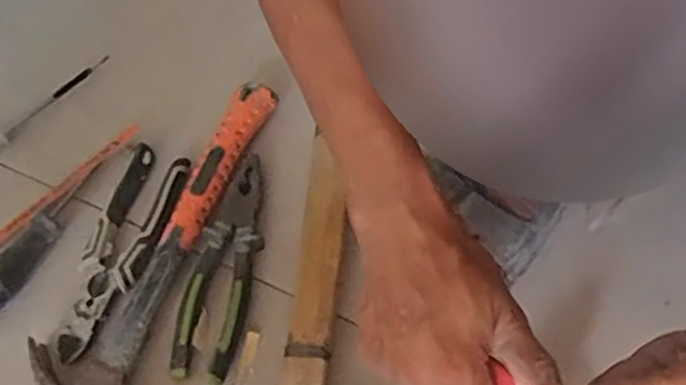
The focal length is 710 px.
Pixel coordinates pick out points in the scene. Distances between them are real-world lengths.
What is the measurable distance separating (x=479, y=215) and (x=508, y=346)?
203mm

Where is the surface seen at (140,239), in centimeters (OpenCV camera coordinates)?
(-16.3, 3.8, 56.4)

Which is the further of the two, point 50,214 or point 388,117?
point 50,214

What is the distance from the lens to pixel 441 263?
368 mm

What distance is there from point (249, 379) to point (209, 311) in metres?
0.063

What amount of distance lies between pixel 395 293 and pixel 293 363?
167mm

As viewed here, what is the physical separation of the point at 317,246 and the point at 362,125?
0.179 metres

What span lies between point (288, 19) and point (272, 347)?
0.836ft

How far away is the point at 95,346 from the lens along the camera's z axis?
52.9cm

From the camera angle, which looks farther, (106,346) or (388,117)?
(106,346)

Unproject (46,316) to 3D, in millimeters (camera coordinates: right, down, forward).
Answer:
(-235, 98, 551)

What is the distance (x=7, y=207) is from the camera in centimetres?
64.6

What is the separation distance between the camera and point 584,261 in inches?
21.96

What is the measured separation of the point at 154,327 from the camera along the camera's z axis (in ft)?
1.757

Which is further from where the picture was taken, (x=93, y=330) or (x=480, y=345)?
(x=93, y=330)

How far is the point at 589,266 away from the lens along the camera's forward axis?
557 millimetres

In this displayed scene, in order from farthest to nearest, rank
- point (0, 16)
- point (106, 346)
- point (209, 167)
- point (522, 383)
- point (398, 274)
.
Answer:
1. point (0, 16)
2. point (209, 167)
3. point (106, 346)
4. point (398, 274)
5. point (522, 383)

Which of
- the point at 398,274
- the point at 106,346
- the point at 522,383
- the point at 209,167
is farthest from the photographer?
the point at 209,167

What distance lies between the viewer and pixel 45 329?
0.546 metres

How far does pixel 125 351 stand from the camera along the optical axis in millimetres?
518

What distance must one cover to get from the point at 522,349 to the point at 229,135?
33.7 cm

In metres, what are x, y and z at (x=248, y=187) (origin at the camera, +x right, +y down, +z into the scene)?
(-0.079, -0.004, 0.589)

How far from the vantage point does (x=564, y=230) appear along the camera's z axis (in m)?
0.560
